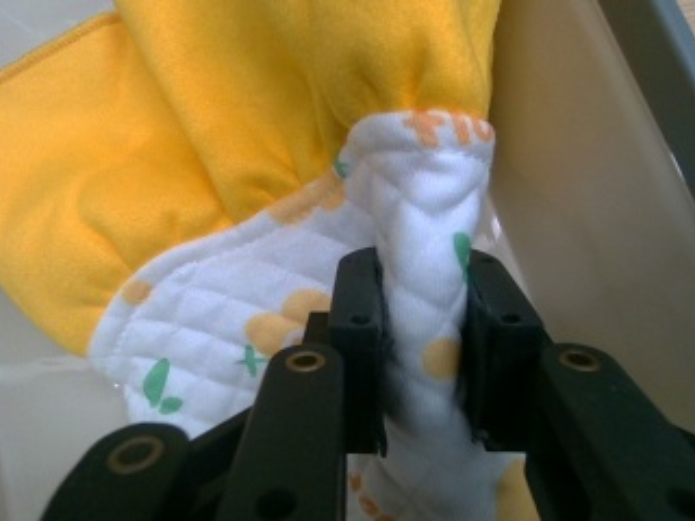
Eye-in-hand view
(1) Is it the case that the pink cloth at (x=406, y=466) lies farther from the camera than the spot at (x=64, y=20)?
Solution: This image doesn't seem to have a pink cloth in it.
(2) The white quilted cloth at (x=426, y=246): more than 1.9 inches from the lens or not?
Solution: Yes.
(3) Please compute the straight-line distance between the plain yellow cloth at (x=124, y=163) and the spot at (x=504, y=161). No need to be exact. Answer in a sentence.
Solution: They're about 4 inches apart.
